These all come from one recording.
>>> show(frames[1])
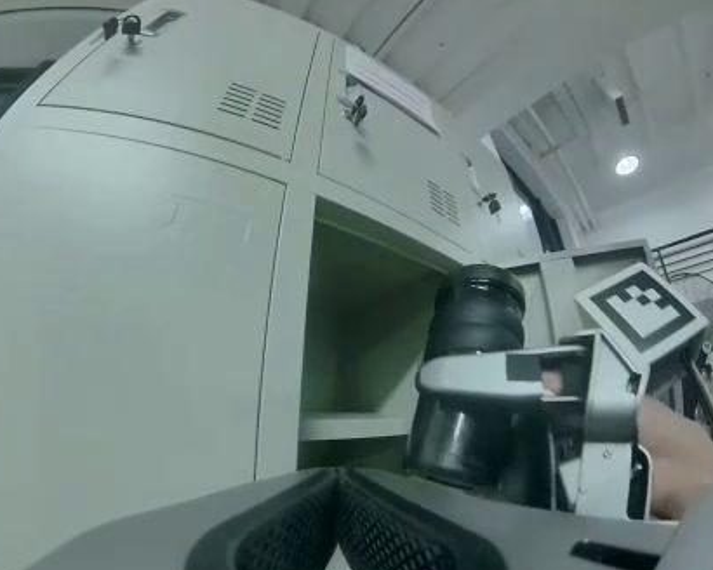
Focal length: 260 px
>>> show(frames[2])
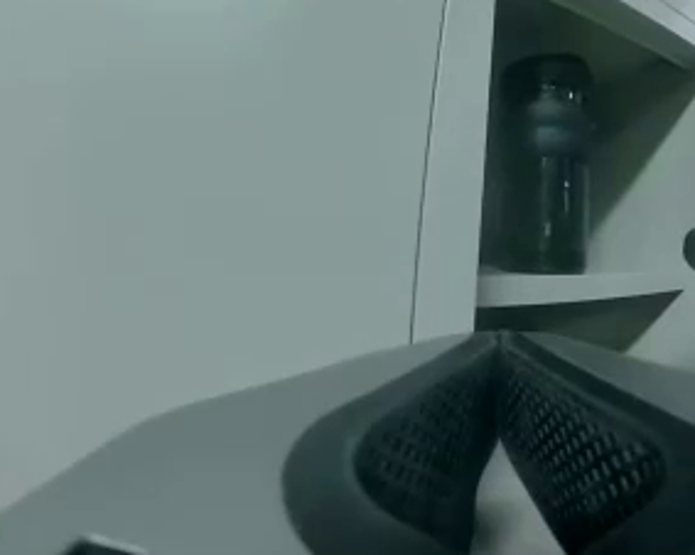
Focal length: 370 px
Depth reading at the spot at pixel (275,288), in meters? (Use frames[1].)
Around 0.199 m.
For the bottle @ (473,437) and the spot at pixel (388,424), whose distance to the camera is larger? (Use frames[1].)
The spot at pixel (388,424) is further away.
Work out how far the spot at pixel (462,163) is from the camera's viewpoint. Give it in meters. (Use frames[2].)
It's 0.166 m away.
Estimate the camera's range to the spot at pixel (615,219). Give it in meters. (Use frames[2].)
Roughly 0.358 m from the viewpoint.
